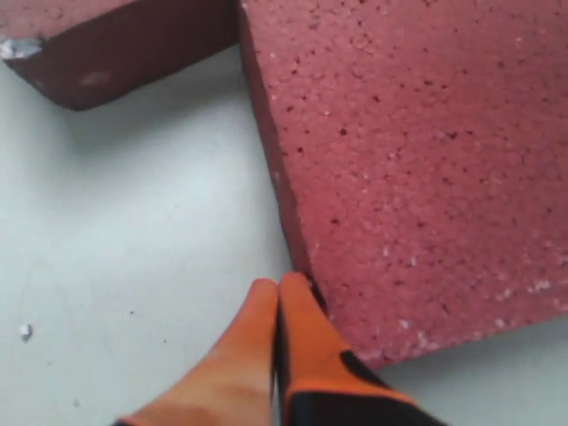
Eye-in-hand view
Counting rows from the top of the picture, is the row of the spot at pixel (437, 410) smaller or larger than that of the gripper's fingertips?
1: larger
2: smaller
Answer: 1
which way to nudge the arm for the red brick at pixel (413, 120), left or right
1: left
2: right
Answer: 2
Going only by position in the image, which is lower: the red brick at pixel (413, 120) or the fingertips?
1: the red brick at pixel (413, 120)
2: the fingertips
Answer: 2
